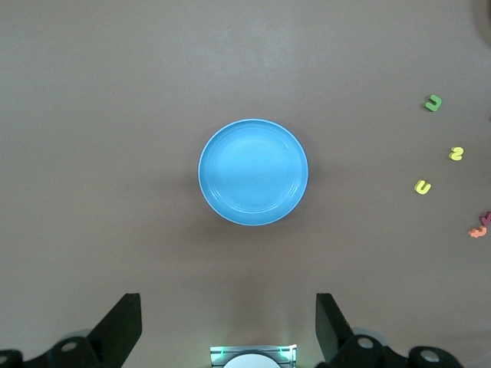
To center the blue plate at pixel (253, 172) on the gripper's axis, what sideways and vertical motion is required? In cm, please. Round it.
right: 2 cm, up: 5 cm
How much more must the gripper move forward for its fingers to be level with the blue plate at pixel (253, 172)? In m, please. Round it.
0.39 m
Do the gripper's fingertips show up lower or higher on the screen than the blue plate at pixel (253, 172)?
lower
